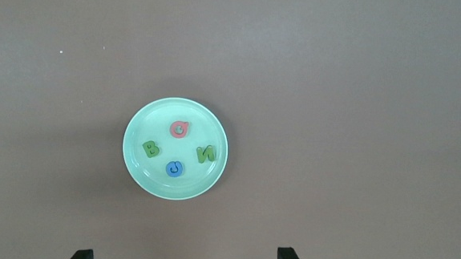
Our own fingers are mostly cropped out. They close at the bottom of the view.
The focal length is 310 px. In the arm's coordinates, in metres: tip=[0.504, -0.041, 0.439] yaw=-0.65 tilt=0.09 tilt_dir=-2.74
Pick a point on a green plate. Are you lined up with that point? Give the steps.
Green plate: at (175, 143)
Going straight down, the gripper lands at: (208, 127)
Gap right in the picture ~ -0.065 m
Gap up in the picture ~ -0.032 m
Picture right, in the arm's axes = (cos(yaw), sin(yaw)) = (cos(-0.65), sin(-0.65)) = (0.796, -0.605)
Picture up, in the arm's axes = (-sin(yaw), cos(yaw)) = (0.605, 0.796)
Move = gap right * picture right + gap up * picture up = -0.065 * (0.796, -0.605) + (-0.032) * (0.605, 0.796) = (-0.071, 0.014) m
New position = tip + move = (0.504, -0.041) + (-0.071, 0.014) = (0.433, -0.027) m
Length of the move = sqrt((-0.071)**2 + 0.014**2) = 0.072 m
Lined up (within 0.02 m)? 0.072 >= 0.02, so no
